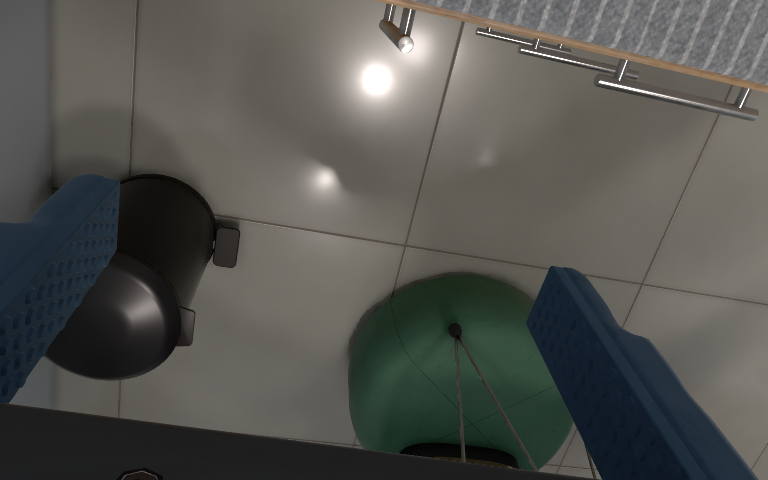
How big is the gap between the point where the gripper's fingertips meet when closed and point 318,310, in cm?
124.4

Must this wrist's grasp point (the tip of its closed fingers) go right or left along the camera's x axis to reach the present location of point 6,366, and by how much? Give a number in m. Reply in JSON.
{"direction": "left", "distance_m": 0.049}

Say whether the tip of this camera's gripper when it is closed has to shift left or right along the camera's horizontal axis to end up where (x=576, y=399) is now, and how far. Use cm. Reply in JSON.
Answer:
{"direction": "right", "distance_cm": 5.5}

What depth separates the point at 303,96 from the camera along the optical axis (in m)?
1.165

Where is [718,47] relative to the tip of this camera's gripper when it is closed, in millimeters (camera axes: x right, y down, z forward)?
(226, -128, 221)

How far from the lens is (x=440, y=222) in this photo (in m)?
1.311

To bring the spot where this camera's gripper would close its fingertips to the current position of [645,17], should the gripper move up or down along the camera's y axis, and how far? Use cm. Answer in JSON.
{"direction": "up", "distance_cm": 14.3}

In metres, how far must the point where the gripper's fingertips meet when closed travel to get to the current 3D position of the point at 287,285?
1.212

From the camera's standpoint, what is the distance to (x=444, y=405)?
125.1 cm

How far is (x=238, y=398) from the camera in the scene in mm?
1464

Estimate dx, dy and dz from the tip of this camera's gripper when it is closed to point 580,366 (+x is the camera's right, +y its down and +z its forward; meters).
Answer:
(0.056, 0.024, -0.019)

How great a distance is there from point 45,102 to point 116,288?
46.3 cm

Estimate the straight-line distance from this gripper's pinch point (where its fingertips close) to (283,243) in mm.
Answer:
1164

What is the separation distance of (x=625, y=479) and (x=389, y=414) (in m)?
1.184

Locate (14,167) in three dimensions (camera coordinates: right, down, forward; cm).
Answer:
(-65.0, -12.8, 102.3)

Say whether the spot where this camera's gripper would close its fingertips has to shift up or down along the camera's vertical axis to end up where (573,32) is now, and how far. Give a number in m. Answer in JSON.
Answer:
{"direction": "up", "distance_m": 0.134}

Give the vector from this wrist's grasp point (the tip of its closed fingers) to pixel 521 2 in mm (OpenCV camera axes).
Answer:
(94, -148, 199)

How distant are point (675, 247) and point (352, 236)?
0.775 m

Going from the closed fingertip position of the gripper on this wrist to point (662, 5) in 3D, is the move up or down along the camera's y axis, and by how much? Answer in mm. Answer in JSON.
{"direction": "up", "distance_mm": 149}

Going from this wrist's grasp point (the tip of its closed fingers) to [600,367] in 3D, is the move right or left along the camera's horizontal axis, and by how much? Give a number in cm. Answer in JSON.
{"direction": "right", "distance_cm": 5.8}
